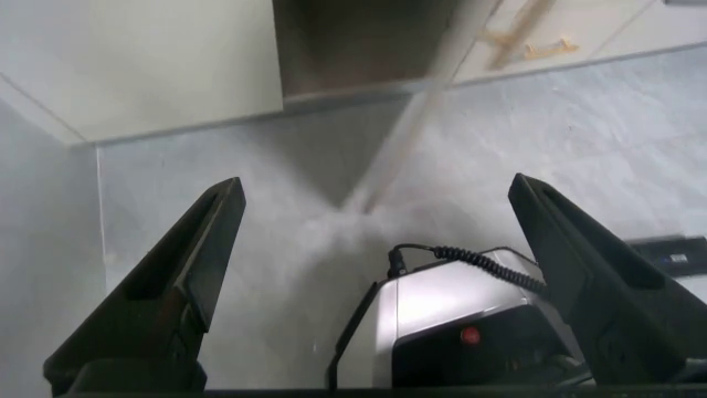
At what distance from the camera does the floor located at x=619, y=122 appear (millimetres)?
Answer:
989 millimetres
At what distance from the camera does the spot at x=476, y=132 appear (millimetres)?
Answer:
942 millimetres
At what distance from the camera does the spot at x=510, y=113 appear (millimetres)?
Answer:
970 millimetres
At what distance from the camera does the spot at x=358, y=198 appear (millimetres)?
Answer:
844 millimetres
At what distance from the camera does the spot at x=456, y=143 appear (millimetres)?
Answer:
926 millimetres
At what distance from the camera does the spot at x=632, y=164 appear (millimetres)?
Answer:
939 millimetres
